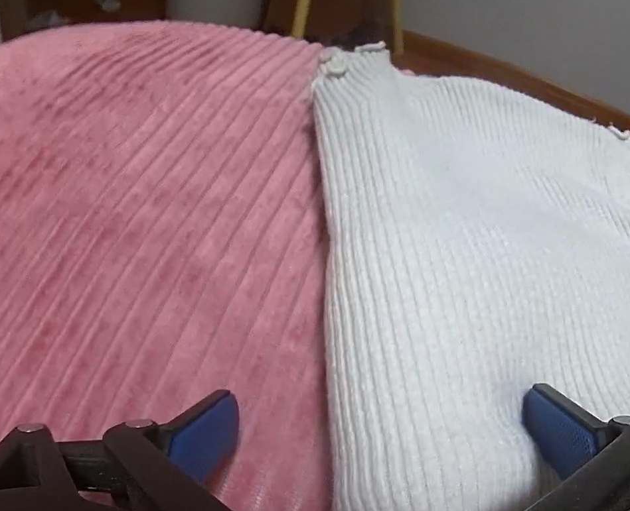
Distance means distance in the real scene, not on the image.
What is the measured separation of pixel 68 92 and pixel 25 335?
18.8 centimetres

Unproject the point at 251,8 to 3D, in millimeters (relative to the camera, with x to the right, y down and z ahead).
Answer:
(-239, -848, 1540)

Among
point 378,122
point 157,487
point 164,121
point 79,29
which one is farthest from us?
point 79,29

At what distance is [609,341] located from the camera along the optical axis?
6.12 inches

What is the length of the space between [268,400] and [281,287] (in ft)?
0.164

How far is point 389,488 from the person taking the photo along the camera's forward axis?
4.60 inches

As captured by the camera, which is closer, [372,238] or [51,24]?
[372,238]

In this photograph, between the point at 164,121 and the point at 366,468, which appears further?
the point at 164,121

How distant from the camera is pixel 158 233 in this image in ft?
0.712

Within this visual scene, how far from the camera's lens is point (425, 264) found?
0.545 feet

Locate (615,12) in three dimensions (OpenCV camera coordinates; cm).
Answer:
(91.3, -78.9, 120.6)

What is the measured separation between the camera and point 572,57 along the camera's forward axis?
4.533 ft

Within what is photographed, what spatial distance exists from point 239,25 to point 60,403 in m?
1.673

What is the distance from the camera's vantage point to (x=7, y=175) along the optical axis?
0.242 meters

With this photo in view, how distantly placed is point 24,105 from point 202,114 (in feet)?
0.439

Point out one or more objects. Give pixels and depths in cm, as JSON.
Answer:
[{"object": "pink bed", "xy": [78, 210], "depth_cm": 22.5}]

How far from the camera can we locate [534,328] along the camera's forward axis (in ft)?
0.500

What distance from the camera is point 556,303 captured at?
0.162m
